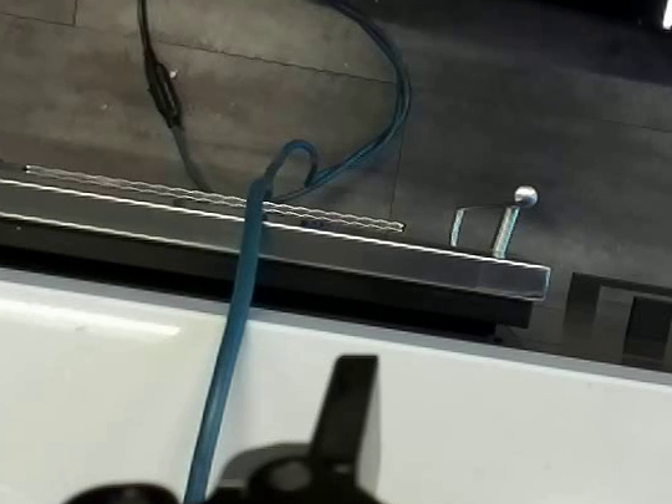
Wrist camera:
Please compare the spot at pixel (370, 82) and the spot at pixel (5, 423) and say which is nearer to the camera. -> I'd say the spot at pixel (5, 423).
Please compute the straight-line distance between the spot at pixel (260, 101) and the spot at pixel (5, 423). -> Close to 0.97 m.
Compare the spot at pixel (260, 101) with the spot at pixel (115, 240): which one is closer to the camera? -> The spot at pixel (115, 240).
In this picture, how far from the camera is the spot at pixel (131, 15)? -> It's roughly 1.37 m from the lens.
Any idea how far the spot at pixel (115, 240) is from the spot at pixel (370, 82)? -> Just about 0.91 m.
How far into the scene is the spot at pixel (115, 279), counting from the camera? -> Roughly 0.49 m.
Depth to the spot at pixel (260, 66), please. -> The camera is 1.36 m from the spot at pixel (260, 66).
